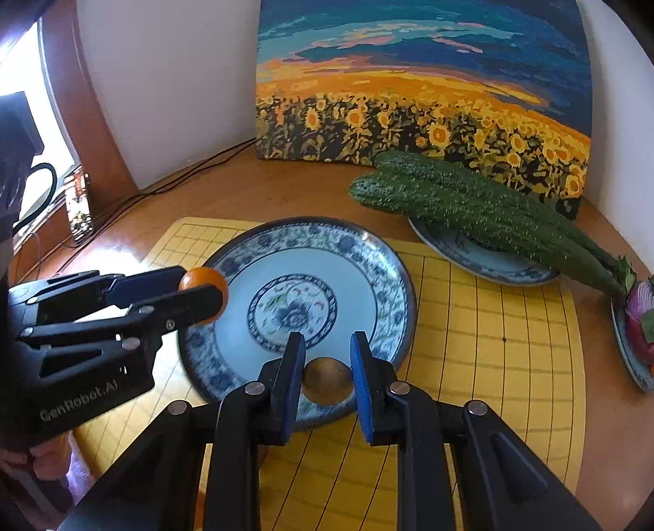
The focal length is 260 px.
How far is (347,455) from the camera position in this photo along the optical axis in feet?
0.391

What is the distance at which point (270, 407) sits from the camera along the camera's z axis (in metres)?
0.073

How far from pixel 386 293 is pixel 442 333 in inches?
1.97

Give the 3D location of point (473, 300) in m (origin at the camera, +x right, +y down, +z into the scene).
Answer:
(0.113, 0.026, 0.175)

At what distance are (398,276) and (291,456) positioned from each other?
0.141 meters

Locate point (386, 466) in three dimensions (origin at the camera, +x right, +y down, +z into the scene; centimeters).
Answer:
(3.4, 11.5, 11.1)

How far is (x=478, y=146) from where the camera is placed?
250 millimetres

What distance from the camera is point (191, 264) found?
23.9 cm

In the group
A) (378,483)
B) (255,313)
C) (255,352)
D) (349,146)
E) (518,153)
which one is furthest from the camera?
(349,146)

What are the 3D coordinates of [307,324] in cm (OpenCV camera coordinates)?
(-1.4, 4.1, 17.6)

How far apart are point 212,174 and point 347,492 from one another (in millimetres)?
452

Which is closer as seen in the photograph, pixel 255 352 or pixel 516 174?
pixel 255 352

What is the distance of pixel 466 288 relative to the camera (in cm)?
18.4

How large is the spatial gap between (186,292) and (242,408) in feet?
0.233

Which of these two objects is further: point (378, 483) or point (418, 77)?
point (418, 77)

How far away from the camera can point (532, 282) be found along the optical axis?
0.153 meters

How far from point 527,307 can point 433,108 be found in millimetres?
246

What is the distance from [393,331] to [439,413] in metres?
0.091

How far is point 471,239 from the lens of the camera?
8.31 inches

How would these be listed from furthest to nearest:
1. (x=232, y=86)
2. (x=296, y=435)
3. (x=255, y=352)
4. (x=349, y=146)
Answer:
(x=232, y=86) → (x=349, y=146) → (x=255, y=352) → (x=296, y=435)

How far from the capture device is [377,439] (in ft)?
0.203

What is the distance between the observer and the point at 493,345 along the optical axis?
14.9cm

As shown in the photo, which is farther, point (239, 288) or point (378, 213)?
point (378, 213)
